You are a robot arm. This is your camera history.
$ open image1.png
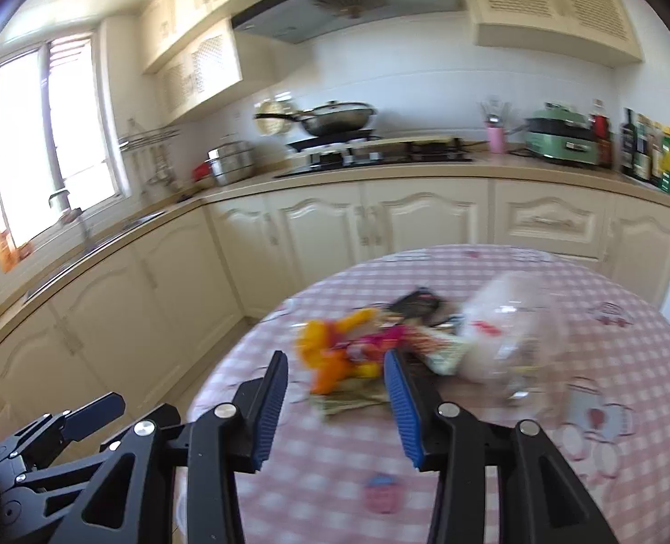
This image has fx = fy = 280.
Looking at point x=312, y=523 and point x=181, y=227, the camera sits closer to point x=312, y=523.
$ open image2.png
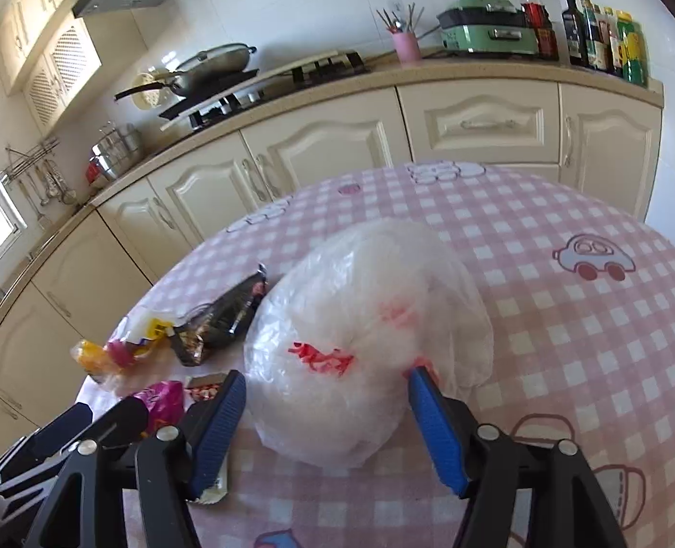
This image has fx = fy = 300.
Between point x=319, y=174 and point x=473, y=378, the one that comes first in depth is point x=473, y=378.
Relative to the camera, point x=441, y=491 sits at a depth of 91 millimetres.
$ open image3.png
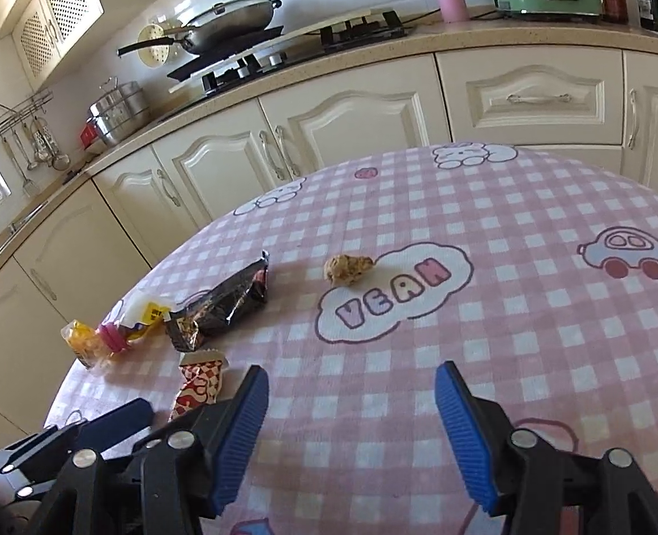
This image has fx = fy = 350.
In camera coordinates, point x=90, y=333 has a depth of 218 millimetres.
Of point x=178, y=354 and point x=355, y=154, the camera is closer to point x=178, y=354.
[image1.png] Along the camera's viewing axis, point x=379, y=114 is 1227 millimetres out.
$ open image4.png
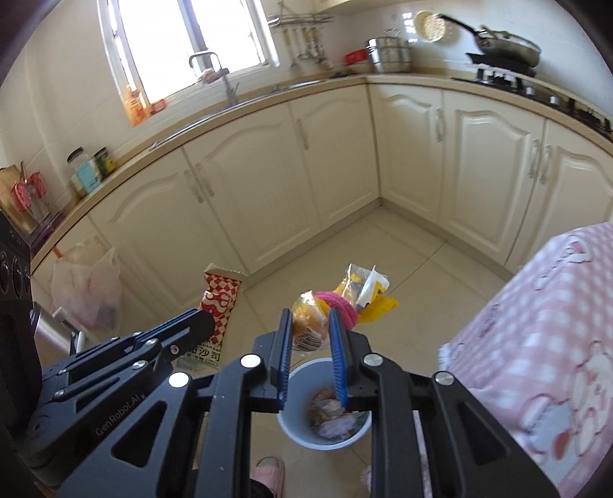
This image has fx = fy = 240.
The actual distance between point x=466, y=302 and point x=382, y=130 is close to 888 millimetres.
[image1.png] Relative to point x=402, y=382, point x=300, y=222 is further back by 960 millimetres.
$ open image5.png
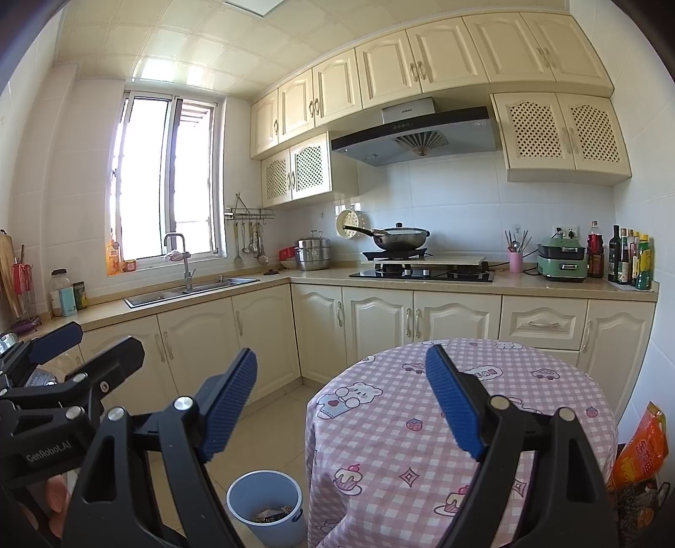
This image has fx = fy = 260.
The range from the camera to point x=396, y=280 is 1225 millimetres.
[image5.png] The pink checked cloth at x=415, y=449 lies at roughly 298 millimetres from the camera.
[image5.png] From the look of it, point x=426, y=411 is 385 millimetres from the camera.
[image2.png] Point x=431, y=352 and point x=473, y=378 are 31 millimetres apart.
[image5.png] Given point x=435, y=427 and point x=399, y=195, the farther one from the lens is point x=399, y=195.
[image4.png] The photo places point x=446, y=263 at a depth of 984 millimetres.
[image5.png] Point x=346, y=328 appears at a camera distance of 1431 millimetres.
